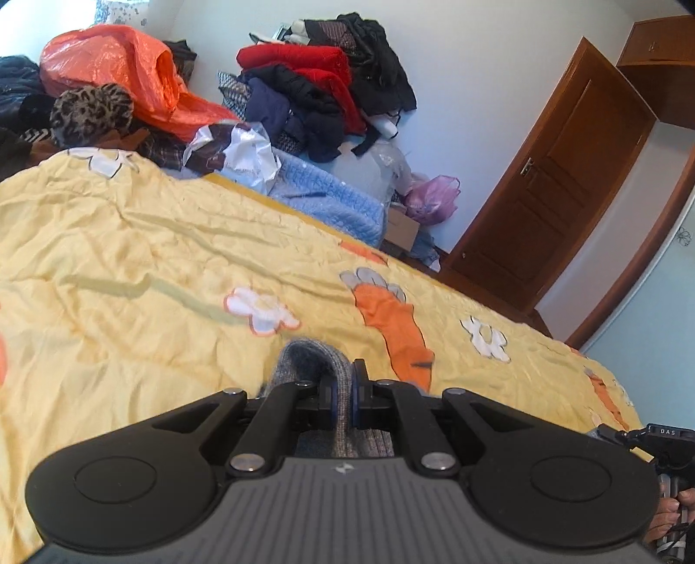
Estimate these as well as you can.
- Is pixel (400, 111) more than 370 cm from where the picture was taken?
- No
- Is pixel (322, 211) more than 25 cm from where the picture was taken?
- Yes
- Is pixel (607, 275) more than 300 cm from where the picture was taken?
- No
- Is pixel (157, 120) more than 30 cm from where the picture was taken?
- Yes
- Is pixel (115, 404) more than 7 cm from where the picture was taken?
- Yes
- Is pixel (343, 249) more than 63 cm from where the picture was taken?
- No
